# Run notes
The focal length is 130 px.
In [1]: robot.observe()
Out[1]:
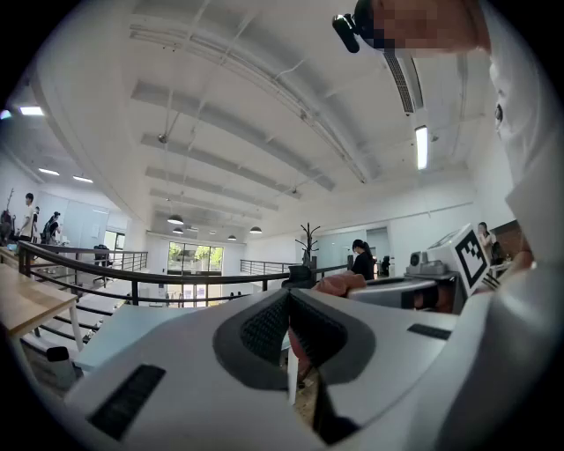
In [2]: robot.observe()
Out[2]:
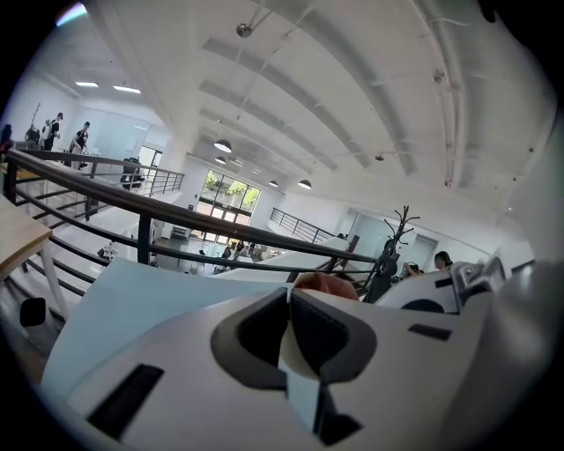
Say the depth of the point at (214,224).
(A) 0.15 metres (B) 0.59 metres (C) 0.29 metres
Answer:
(B)
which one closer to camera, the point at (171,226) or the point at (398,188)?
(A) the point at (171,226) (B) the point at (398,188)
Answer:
(B)
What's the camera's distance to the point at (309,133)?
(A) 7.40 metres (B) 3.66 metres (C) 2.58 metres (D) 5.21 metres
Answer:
(B)
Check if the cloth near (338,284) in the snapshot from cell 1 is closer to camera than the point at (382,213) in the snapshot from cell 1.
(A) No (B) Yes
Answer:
(B)
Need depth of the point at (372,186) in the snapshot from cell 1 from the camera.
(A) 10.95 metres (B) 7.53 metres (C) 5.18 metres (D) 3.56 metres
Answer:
(D)
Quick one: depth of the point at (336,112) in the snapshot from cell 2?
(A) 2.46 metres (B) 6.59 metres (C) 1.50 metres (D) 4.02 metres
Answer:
(A)
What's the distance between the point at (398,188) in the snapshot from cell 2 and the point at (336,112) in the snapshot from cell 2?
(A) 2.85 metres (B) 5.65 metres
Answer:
(A)
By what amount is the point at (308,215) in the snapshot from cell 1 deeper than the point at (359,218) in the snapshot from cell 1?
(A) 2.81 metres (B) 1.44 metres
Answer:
(B)
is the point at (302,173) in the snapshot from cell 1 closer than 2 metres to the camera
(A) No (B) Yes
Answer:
(A)
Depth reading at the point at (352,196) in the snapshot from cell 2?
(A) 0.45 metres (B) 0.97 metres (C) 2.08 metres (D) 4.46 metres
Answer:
(D)
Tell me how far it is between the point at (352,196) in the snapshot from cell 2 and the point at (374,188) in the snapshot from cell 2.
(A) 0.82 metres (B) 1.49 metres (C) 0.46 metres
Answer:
(A)
